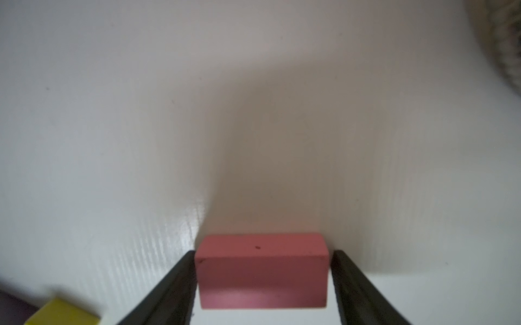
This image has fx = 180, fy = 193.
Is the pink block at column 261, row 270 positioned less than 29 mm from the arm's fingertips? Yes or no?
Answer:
Yes
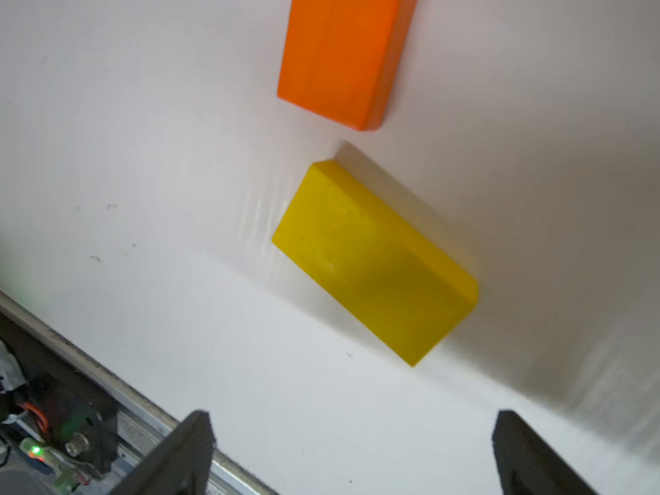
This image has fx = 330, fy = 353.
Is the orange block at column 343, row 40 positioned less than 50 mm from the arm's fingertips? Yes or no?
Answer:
No
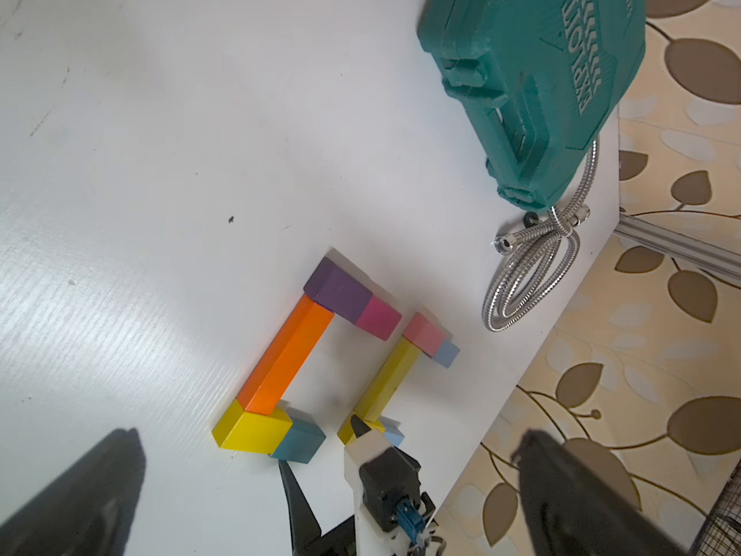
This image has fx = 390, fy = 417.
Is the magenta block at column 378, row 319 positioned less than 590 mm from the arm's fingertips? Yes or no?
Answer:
Yes
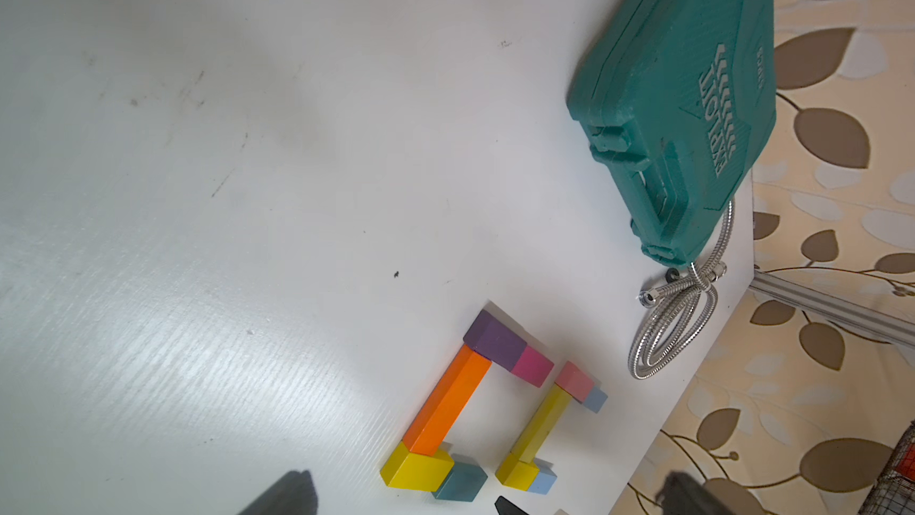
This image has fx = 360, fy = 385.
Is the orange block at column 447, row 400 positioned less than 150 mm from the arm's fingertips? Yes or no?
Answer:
No
